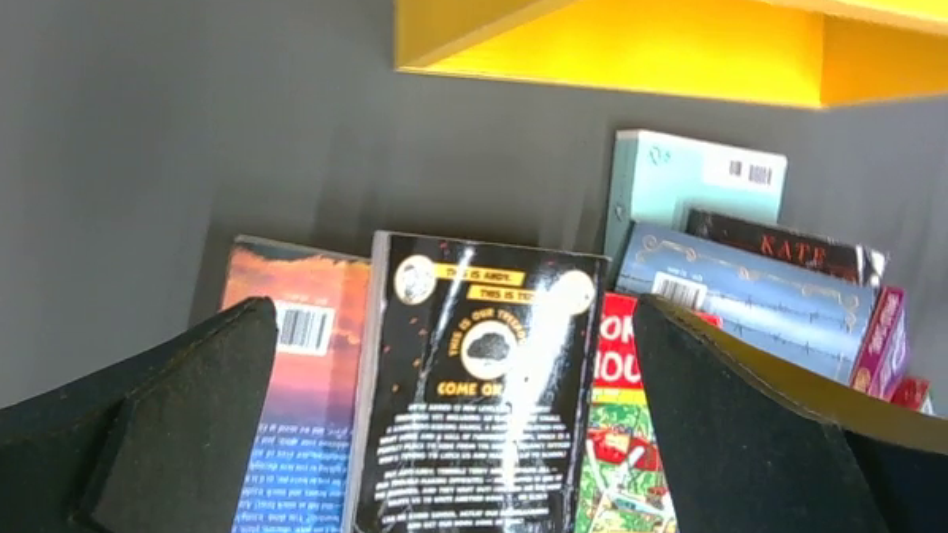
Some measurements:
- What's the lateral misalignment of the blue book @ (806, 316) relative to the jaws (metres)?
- 0.206 m to the right
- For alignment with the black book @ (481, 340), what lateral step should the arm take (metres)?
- 0.015 m to the right
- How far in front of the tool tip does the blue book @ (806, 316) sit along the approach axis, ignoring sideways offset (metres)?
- 0.113 m
